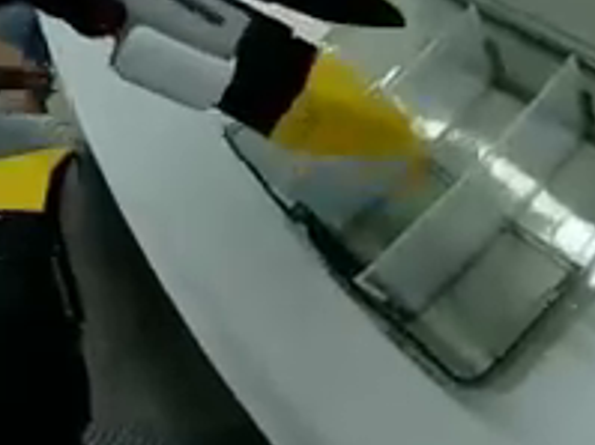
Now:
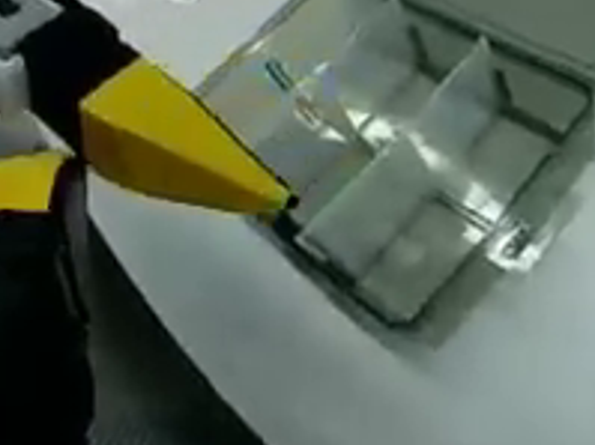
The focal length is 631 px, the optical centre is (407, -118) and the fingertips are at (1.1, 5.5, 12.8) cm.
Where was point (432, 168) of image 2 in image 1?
[507, 197]
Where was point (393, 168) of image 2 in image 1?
[466, 198]
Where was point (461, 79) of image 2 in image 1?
[547, 102]
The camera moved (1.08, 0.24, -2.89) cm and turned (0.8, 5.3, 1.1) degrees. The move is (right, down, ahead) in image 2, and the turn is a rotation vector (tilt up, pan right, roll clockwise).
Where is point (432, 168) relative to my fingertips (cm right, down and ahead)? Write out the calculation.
Same point in image 1: (507, 197)
Lens distortion: too large to triangulate
Depth by eye ≈ 25.0 cm
Right of the camera ≈ 1.0 cm
Down from the camera ≈ 12.3 cm
Offset = (right, down, depth) - fingertips = (1.0, 12.3, 25.0) - (1.1, 5.5, 12.8) = (-0.1, 6.8, 12.2) cm
Between the fingers? no
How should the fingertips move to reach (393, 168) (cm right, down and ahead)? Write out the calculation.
Same point in image 1: (466, 198)
Lens distortion: too large to triangulate
Depth by eye ≈ 22.8 cm
Right of the camera ≈ -0.6 cm
Down from the camera ≈ 11.2 cm
Offset = (right, down, depth) - fingertips = (-0.6, 11.2, 22.8) - (1.1, 5.5, 12.8) = (-1.7, 5.7, 10.0) cm
Between the fingers? no
